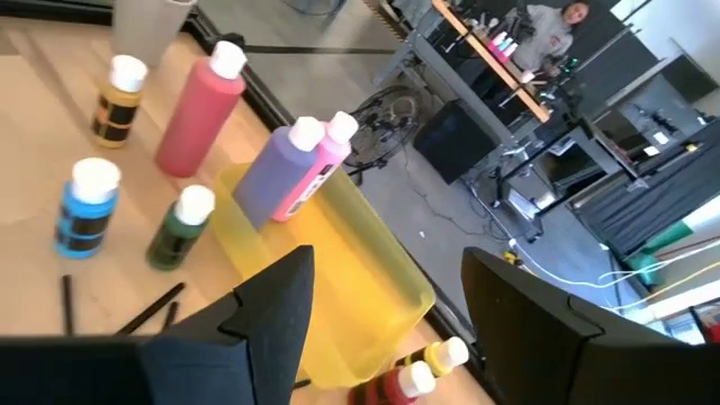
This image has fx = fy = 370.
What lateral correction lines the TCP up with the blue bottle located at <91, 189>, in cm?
19.8 left
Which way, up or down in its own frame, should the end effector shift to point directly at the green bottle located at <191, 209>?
down
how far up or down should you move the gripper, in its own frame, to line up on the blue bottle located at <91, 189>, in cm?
2.7 down
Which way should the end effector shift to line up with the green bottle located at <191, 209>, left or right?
left
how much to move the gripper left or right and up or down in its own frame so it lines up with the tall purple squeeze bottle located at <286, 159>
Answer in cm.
7.8 left, then 2.8 down
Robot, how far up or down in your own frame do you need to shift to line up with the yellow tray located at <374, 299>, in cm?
24.3 down
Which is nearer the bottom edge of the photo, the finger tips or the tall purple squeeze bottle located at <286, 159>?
the finger tips
